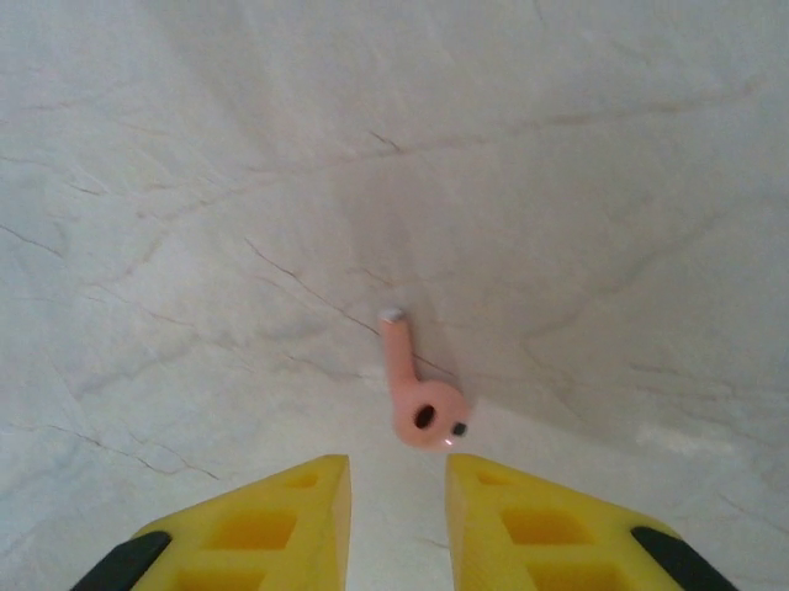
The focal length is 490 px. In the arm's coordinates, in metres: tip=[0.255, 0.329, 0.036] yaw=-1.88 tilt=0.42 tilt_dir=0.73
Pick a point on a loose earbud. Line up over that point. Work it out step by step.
Loose earbud: pixel (419, 397)
Going straight down, the gripper lands at: (426, 429)
Gap right in the image ≈ -0.001 m
Gap up in the image ≈ 0.008 m
Image right, in the arm's axes = (cos(yaw), sin(yaw)) = (cos(-1.88), sin(-1.88)) = (-0.304, -0.953)
Image up, in the arm's axes = (-sin(yaw), cos(yaw)) = (0.953, -0.304)
Move = gap right × image right + gap up × image up = -0.001 × (-0.304, -0.953) + 0.008 × (0.953, -0.304) = (0.008, -0.001) m
New position = tip + move = (0.255, 0.329) + (0.008, -0.001) = (0.263, 0.328) m
Length of the move = √(0.008² + (-0.001)²) = 0.008 m
Lined up already (within 0.02 m)? 0.008 < 0.02, so yes
